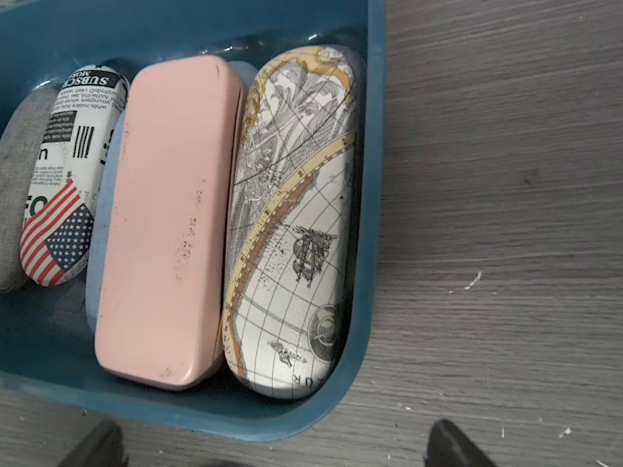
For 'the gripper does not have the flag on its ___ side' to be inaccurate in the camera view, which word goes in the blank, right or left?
left
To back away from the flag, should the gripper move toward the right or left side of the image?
right
